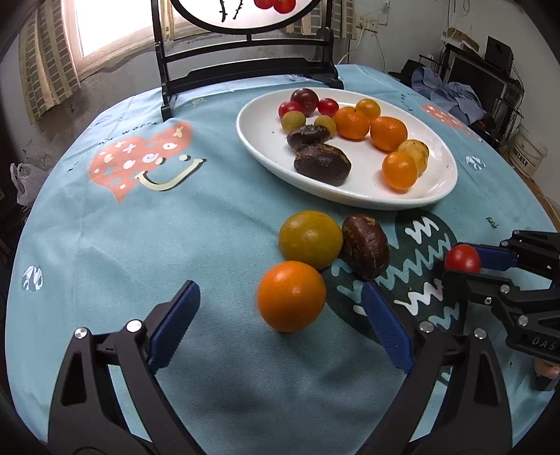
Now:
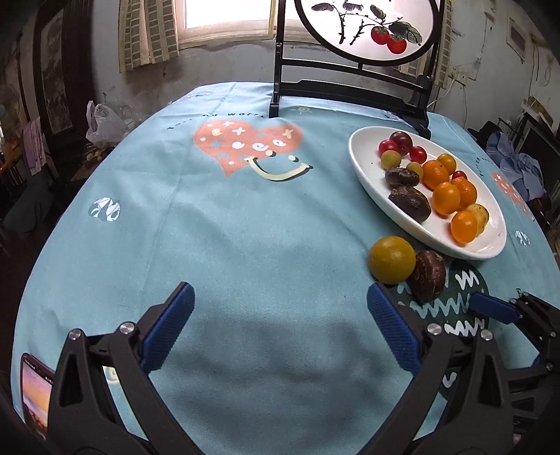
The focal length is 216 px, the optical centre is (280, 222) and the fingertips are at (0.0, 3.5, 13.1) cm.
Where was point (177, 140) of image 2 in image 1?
[75, 181]
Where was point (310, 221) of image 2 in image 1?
[206, 223]
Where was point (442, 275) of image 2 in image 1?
[381, 243]
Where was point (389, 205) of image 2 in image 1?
[291, 175]
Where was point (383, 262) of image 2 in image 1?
[294, 248]
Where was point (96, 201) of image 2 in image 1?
[24, 273]
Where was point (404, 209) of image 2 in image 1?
[311, 174]
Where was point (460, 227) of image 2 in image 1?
[394, 172]
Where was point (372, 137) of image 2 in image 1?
[271, 104]
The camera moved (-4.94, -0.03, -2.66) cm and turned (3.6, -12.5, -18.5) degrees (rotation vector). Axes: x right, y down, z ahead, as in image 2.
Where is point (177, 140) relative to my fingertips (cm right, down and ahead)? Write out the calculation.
Same point in image 1: (75, 181)
Lens distortion: too large to triangulate
Depth ~ 26.5 cm
Right of the camera ~ -14.6 cm
Down from the camera ~ -11.6 cm
Offset = (right, down, depth) - fingertips = (-14.6, -11.6, 26.5) - (0.0, 3.5, 13.1) = (-14.6, -15.1, 13.4) cm
Between the fingers? no
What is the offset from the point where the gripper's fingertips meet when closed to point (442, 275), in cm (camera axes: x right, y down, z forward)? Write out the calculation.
Same point in image 1: (381, 243)
Lens distortion: too large to triangulate
Depth ~ 12.5 cm
Right of the camera ~ 12.3 cm
Down from the camera ~ 4.1 cm
Offset = (right, down, depth) - fingertips = (12.3, 4.1, 12.5) - (0.0, 3.5, 13.1) = (12.3, 0.6, -0.6) cm
Between the fingers? no
